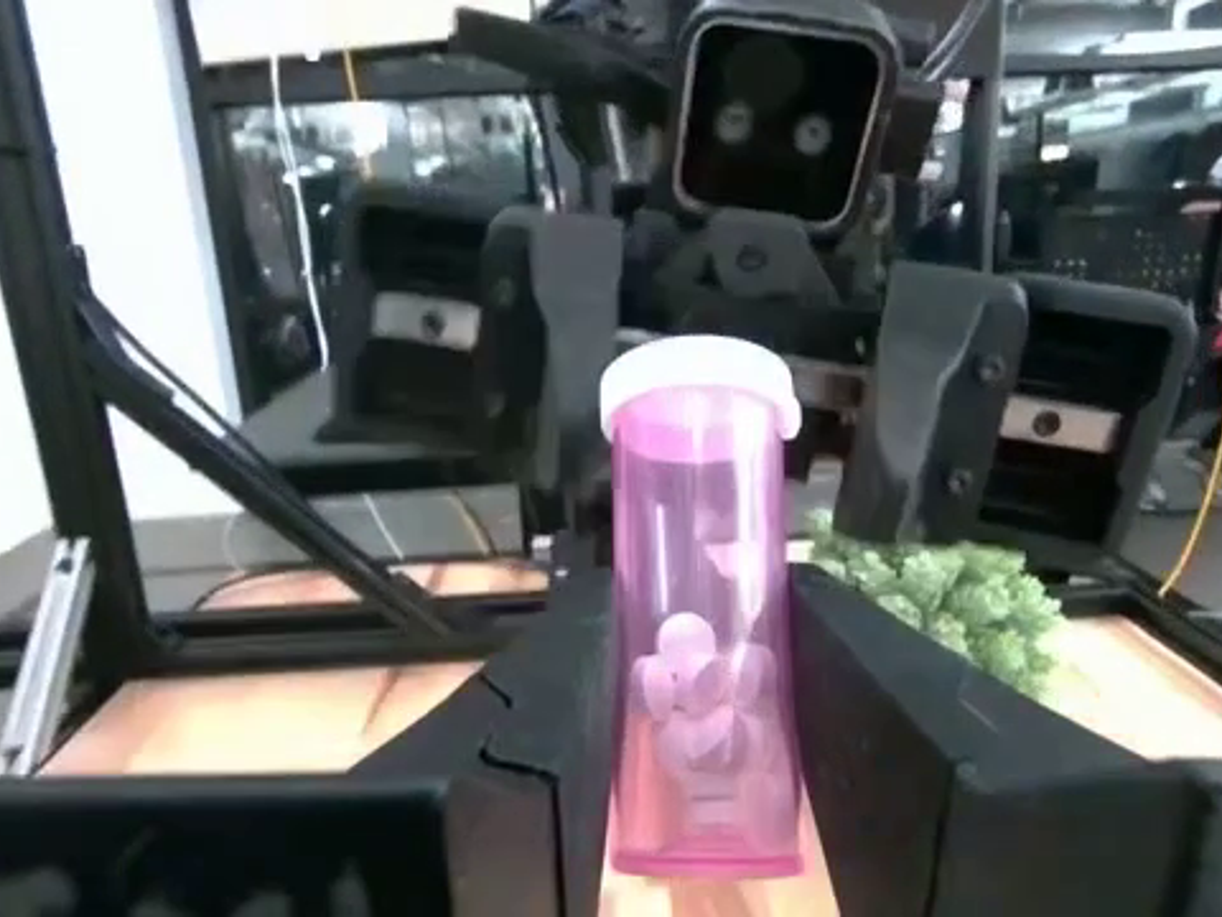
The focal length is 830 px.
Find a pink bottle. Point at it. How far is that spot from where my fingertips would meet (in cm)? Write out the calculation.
Where the fingertips would meet: at (708, 600), depth: about 10.9 cm
Pink bottle: at (698, 403), depth: about 10.0 cm
Ahead = object depth - fingertip depth = 10.0 - 10.9 = -0.9 cm
Right of the fingertips: about -0.2 cm
Down from the fingertips: about -2.5 cm
Total distance = sqrt(ahead^2 + right^2 + down^2) = sqrt((-0.9)^2 + (-0.2)^2 + (-2.5)^2) = 2.7 cm
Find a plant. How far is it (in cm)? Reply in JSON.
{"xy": [958, 589], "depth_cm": 39.3}
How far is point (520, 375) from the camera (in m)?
0.193
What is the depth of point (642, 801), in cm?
8.8
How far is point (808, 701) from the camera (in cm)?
8.8
